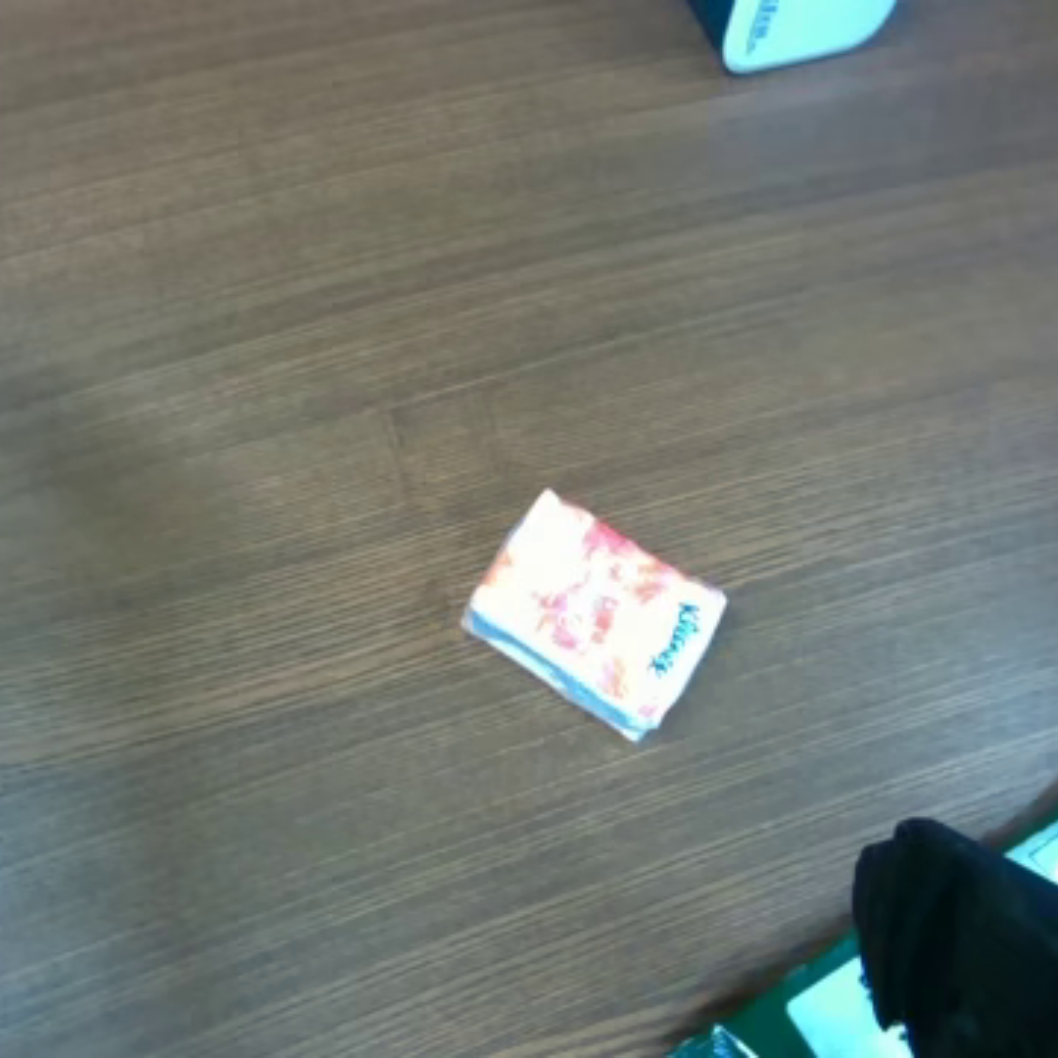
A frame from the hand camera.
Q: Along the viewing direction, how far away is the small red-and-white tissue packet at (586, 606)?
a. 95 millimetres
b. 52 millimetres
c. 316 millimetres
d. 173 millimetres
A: c. 316 millimetres
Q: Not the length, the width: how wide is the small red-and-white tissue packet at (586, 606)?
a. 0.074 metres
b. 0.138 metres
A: a. 0.074 metres
